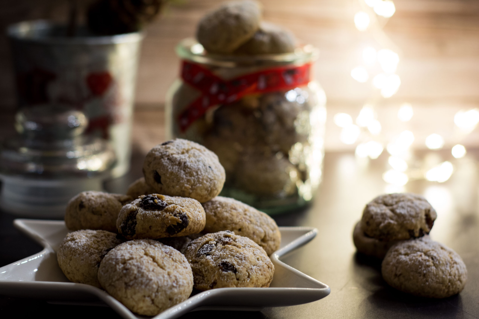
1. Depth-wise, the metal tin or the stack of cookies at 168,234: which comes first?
the stack of cookies
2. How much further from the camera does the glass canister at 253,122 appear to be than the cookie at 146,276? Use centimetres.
14.7 centimeters
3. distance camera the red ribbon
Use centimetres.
52.8 centimeters
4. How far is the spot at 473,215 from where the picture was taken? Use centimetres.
56.9 centimeters
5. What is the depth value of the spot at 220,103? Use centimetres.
53.5 centimeters
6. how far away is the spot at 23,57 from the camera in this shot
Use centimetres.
59.0 centimeters
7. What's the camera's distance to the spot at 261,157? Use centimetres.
53.4 centimeters
